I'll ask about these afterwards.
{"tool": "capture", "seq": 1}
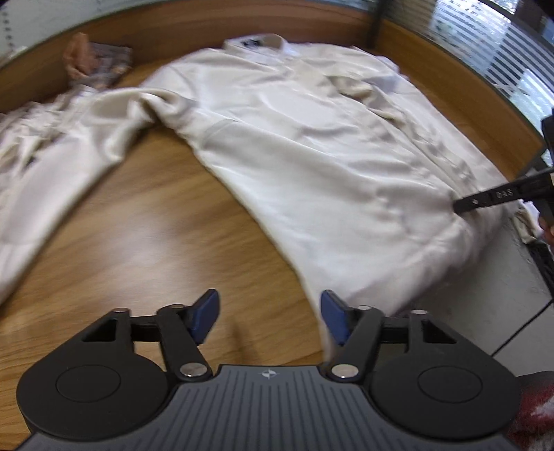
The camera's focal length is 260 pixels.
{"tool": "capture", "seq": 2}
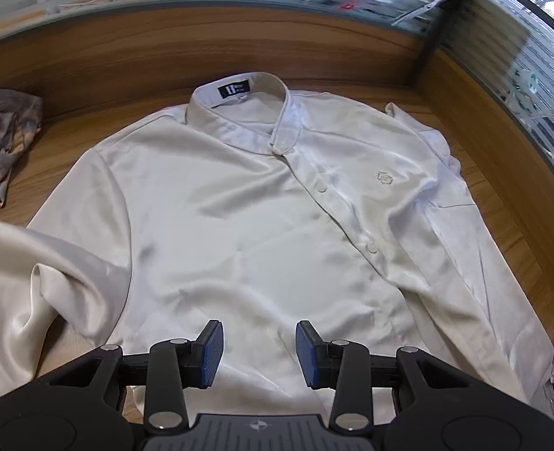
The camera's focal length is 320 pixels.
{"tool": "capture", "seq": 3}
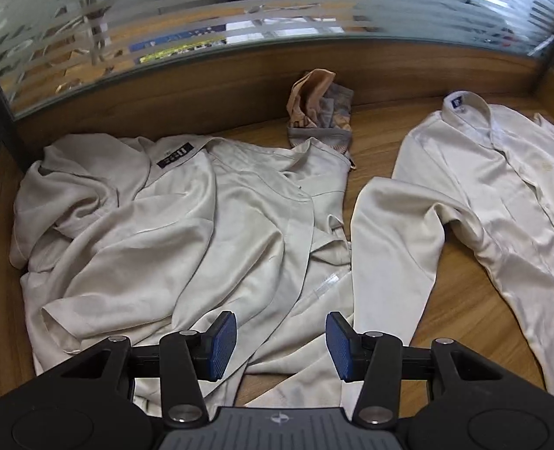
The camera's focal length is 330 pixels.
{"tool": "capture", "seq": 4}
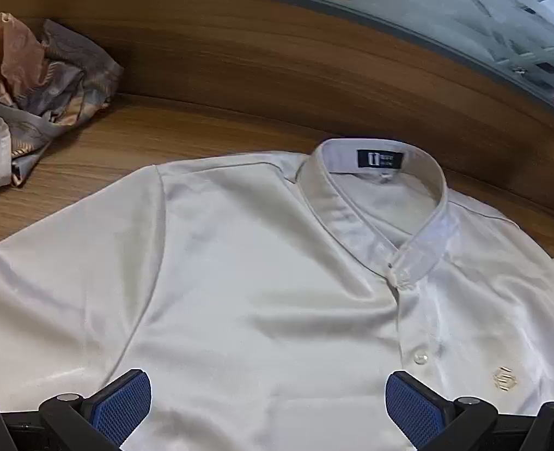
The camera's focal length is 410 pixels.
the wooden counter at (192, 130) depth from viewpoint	15 inches
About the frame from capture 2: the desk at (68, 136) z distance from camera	13 inches
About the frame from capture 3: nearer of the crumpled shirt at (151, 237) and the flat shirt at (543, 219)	the crumpled shirt
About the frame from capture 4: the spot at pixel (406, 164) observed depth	16 inches
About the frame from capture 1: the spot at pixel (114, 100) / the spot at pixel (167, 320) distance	14 inches
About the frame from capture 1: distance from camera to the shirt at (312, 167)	11 inches
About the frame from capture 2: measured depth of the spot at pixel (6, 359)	7 inches
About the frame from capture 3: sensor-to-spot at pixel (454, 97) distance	23 inches
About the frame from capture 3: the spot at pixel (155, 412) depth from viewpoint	10 inches
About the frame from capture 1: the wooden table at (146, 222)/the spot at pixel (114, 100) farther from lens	the spot at pixel (114, 100)
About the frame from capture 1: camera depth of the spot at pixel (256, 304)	7 inches
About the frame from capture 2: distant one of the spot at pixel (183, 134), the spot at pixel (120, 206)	the spot at pixel (183, 134)
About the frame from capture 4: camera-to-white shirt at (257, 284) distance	12 inches
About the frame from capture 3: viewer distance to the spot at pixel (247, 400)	12 inches
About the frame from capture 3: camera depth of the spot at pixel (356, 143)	20 inches
